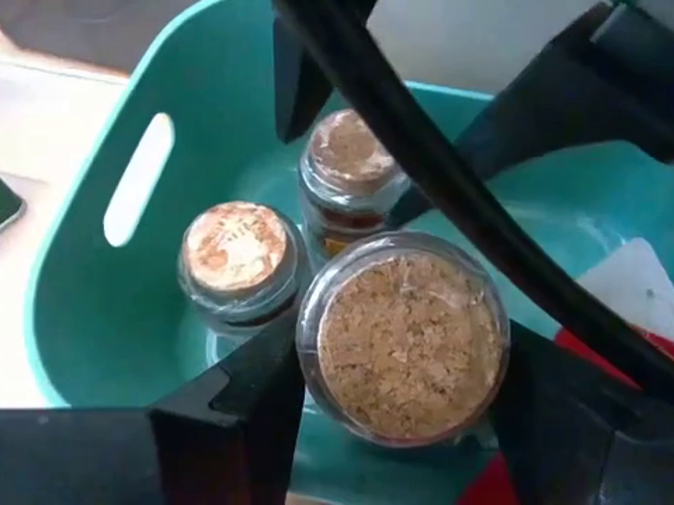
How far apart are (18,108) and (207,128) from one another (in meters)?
0.136

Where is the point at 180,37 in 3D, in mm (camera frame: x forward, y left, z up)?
(151, 52, 71)

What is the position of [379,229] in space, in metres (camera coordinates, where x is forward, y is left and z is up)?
(0.169, -0.016, 0.009)

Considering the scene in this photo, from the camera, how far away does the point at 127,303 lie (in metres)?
0.139

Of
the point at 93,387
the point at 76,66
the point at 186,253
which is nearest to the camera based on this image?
the point at 93,387

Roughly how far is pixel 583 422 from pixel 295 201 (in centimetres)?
16.4

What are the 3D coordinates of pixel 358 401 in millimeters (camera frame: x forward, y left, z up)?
(74, -4, -25)

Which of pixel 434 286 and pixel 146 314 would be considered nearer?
pixel 434 286

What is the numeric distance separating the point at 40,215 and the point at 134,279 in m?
0.100

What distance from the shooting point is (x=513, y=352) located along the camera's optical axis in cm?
8.4

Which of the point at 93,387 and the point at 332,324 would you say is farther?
the point at 93,387

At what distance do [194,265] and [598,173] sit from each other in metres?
0.164

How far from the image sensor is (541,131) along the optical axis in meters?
0.087

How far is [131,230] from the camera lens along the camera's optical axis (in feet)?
0.469

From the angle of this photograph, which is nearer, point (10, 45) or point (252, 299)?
point (252, 299)

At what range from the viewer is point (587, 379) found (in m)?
0.070

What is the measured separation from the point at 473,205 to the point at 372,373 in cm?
3.2

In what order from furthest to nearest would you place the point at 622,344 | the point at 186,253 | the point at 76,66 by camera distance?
the point at 76,66, the point at 186,253, the point at 622,344

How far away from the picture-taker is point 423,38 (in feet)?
0.641

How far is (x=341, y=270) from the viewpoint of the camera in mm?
82

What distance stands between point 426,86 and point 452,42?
0.033 metres

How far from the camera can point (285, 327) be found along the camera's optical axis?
0.311 feet

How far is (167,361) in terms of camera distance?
0.156 m
